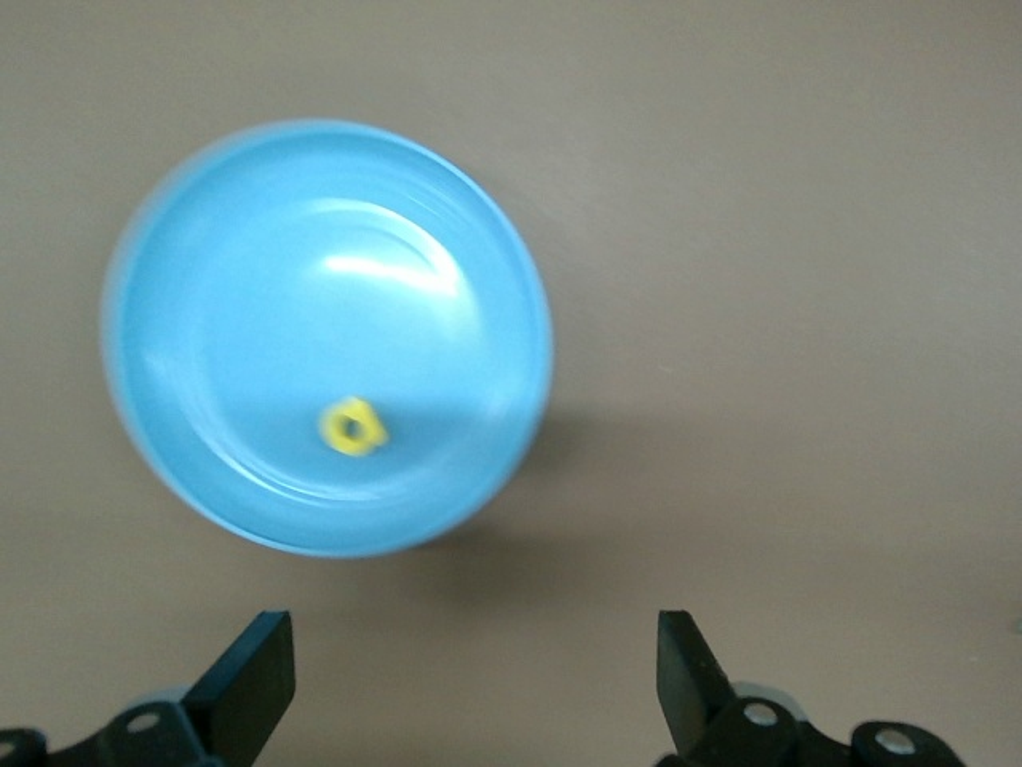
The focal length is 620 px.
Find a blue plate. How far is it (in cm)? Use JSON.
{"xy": [328, 347], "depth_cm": 30.0}
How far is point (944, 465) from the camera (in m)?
0.330
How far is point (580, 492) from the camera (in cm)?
31.9
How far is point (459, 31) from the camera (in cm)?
29.2
